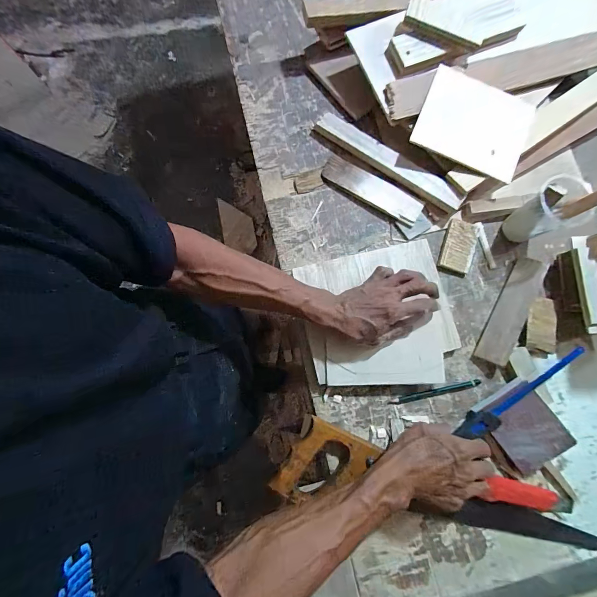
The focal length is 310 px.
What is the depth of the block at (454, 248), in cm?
47.6
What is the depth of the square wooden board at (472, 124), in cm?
46.0
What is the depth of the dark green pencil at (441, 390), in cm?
44.0
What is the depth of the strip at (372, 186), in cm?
49.1
